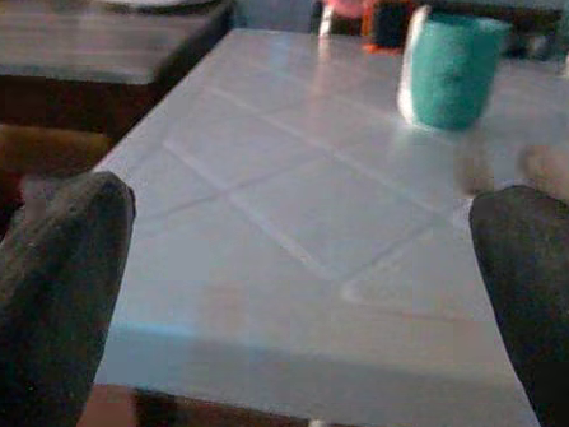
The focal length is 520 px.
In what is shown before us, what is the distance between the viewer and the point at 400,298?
25.6cm

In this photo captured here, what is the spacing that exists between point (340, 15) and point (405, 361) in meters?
0.739

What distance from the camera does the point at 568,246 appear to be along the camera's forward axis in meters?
0.078

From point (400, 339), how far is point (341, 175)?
16.2 cm

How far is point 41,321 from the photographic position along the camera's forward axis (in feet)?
0.206

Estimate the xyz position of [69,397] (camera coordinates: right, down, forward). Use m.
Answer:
(-0.030, 0.026, 0.072)

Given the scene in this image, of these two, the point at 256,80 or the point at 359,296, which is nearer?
the point at 359,296

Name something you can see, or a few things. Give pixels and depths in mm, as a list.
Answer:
- cup (451,68): 430 mm

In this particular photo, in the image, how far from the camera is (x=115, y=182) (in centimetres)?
9.1

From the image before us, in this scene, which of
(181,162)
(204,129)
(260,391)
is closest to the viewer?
(260,391)

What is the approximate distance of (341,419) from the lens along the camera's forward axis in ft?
0.783

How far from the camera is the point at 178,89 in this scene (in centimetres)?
52.9

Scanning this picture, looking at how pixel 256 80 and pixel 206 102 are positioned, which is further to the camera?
pixel 256 80

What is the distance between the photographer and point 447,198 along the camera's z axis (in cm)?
35.2

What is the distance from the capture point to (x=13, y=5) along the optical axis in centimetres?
89.7

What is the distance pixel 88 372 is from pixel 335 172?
1.003 ft

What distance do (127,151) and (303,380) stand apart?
0.228 metres

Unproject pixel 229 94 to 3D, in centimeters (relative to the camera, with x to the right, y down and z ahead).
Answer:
(-5.7, -12.4, 52.7)
